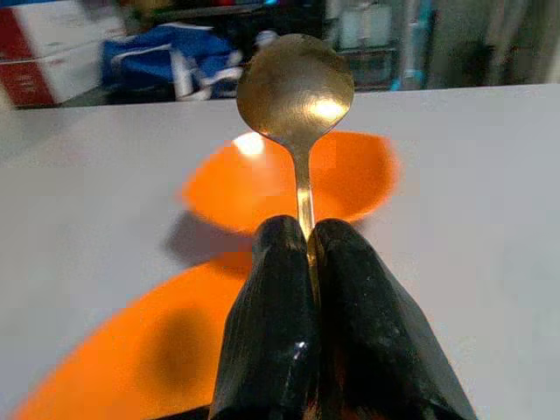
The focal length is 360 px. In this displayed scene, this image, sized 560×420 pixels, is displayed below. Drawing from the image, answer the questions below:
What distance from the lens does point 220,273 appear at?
0.266 metres

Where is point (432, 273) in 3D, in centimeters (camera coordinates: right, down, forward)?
(11.0, 4.8, 25.5)

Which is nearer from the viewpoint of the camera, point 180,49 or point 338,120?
point 338,120

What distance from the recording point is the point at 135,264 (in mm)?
301

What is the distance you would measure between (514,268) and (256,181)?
0.733 feet

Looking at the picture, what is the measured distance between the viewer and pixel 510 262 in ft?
0.838

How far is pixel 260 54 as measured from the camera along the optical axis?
0.132 m

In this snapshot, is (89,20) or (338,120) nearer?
(338,120)

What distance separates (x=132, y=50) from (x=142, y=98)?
0.104 metres

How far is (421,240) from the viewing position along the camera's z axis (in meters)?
0.284

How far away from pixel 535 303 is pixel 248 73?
0.746 ft

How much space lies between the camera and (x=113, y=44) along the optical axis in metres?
0.795

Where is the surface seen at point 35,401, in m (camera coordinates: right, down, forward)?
(-0.134, 0.106, 0.194)

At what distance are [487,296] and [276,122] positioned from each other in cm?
19.9

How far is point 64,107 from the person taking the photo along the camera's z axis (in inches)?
32.33

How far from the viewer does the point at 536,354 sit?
7.77 inches

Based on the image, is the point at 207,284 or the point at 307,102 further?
the point at 207,284

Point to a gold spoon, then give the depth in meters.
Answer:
(296, 82), 0.122 meters
